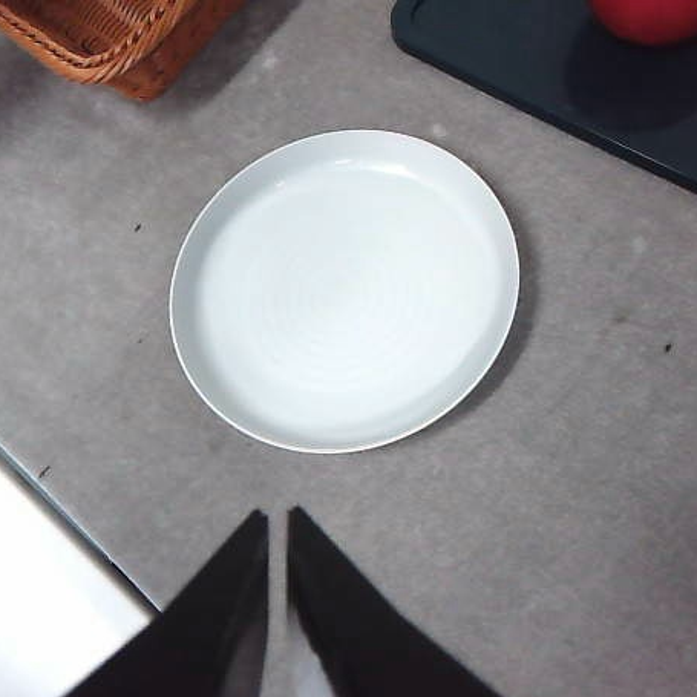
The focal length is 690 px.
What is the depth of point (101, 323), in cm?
41.5
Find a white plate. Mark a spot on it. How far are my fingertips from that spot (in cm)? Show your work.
Where the fingertips would meet: at (279, 531), depth ≈ 12.3 cm
White plate: at (345, 287), depth ≈ 37.6 cm
Forward = object depth − fingertip depth = 37.6 − 12.3 = 25.3 cm
Right of the fingertips ≈ 3.8 cm
Down from the fingertips ≈ -7.2 cm
Total distance = √(forward² + right² + down²) = √(25.3² + 3.8² + (-7.2)²) = 26.6 cm
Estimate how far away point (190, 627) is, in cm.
8.2
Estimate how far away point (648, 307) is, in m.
0.332
